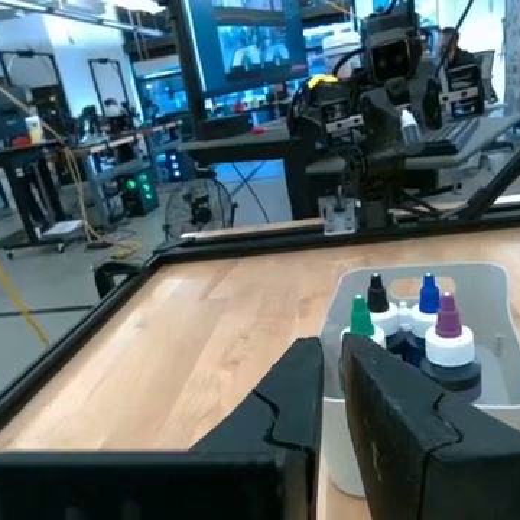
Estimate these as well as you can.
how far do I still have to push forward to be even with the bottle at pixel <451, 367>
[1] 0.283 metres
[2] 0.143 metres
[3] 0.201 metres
[2] 0.143 metres

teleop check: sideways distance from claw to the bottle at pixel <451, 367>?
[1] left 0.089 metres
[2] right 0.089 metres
[2] right 0.089 metres

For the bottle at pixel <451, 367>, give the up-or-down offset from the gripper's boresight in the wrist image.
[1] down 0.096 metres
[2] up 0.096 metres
[1] down 0.096 metres

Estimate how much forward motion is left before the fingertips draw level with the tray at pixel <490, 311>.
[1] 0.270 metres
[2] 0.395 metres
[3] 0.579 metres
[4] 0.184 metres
[1] 0.270 metres

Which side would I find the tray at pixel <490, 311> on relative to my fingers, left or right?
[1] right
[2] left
[1] right

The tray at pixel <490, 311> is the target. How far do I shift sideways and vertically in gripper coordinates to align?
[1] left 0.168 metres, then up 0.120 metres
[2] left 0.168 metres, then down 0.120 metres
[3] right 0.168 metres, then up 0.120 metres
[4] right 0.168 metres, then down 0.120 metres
[4] right 0.168 metres, then down 0.120 metres

